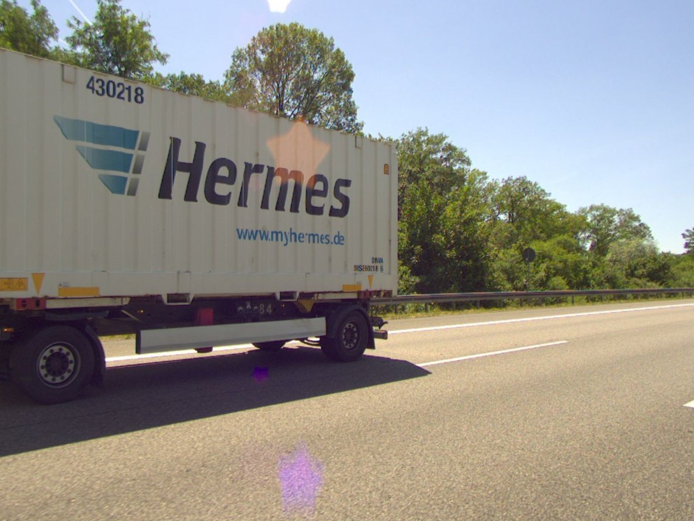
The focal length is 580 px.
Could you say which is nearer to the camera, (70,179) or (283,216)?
(70,179)

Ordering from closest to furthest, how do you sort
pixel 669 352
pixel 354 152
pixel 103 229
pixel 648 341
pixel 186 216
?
pixel 103 229 → pixel 186 216 → pixel 354 152 → pixel 669 352 → pixel 648 341

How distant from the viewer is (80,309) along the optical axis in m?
6.44

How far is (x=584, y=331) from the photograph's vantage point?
1588cm

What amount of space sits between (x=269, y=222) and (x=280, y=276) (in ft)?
2.66

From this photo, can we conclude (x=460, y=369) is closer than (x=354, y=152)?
Yes

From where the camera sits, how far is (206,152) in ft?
25.6

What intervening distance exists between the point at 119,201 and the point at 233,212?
5.86ft

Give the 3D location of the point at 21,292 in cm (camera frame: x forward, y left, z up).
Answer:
(585, 353, -32)

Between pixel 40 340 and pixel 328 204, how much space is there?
4.86 metres

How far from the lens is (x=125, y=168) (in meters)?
6.85

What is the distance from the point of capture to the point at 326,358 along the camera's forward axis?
10.1 m

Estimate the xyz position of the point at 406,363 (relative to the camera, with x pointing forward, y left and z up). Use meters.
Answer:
(9.77, -0.93, -1.63)

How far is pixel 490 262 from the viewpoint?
3190 cm

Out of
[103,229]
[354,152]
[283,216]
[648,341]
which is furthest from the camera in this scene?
[648,341]

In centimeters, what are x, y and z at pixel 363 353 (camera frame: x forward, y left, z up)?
(1028, -27, -156)

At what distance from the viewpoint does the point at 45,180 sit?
6.13m

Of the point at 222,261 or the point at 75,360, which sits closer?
the point at 75,360

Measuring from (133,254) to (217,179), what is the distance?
5.34ft

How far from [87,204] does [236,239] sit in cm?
225

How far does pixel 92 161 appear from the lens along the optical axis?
652 cm

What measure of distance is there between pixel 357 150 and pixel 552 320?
12068 millimetres

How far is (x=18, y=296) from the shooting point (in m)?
5.96
